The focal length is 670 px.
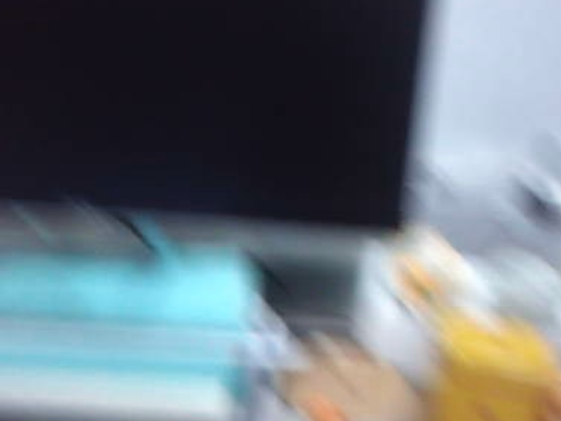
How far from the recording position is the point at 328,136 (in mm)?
524

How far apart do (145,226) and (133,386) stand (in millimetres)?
128

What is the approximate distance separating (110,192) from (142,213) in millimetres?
29

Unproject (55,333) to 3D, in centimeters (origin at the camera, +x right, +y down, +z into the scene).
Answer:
(-18.4, 10.1, 56.7)

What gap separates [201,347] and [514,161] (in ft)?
1.481

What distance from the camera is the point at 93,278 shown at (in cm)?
66.3

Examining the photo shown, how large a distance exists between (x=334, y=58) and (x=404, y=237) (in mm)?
159

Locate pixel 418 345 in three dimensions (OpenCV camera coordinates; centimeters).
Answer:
(12.0, 11.7, 57.9)

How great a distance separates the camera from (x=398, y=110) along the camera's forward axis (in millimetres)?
515

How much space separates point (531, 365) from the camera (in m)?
0.499

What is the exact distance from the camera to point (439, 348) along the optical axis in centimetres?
53.1

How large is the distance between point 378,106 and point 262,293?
1.096ft

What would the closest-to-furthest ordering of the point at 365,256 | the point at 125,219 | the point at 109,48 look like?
the point at 109,48
the point at 125,219
the point at 365,256

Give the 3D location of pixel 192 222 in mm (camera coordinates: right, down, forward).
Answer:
(-72, 10, 557)

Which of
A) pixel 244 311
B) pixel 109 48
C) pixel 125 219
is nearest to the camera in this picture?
pixel 109 48

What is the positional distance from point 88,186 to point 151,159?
56mm

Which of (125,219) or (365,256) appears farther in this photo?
(365,256)

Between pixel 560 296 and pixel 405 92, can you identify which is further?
pixel 560 296

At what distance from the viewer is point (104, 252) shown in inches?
27.91

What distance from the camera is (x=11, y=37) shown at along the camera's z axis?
0.506 metres

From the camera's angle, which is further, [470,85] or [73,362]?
[470,85]

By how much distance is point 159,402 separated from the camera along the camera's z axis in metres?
0.545

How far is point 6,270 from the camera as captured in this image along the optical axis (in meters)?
0.669
